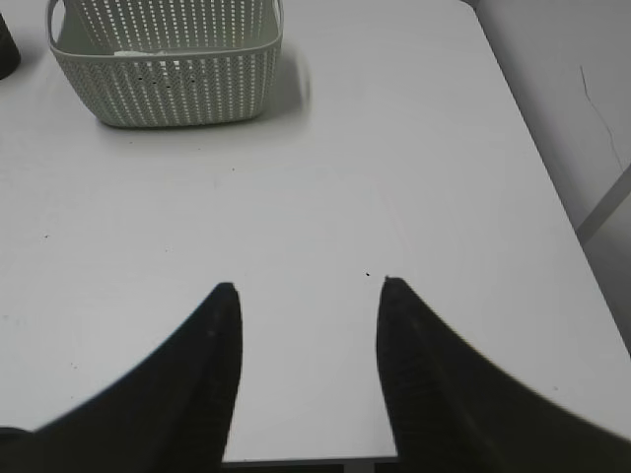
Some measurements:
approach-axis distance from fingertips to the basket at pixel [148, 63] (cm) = 33.3
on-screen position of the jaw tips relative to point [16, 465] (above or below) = above
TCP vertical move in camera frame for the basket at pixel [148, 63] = up
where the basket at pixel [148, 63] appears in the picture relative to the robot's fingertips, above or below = above
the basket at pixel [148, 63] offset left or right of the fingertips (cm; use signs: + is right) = -13.3
